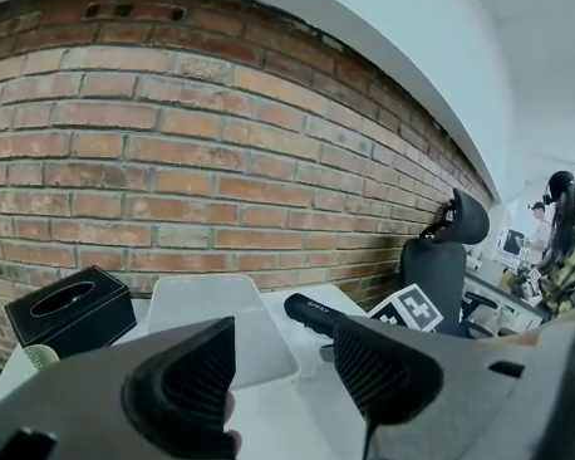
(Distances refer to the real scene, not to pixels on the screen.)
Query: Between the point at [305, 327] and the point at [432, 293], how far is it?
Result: about 42.2 cm
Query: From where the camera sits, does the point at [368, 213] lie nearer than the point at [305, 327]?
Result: no
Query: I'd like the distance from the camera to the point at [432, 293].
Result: about 49.4 cm
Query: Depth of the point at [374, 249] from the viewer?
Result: about 66.7 cm
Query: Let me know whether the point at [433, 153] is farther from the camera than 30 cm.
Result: yes
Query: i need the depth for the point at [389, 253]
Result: about 72.4 cm
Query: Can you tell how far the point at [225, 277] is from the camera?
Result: about 39.0 cm
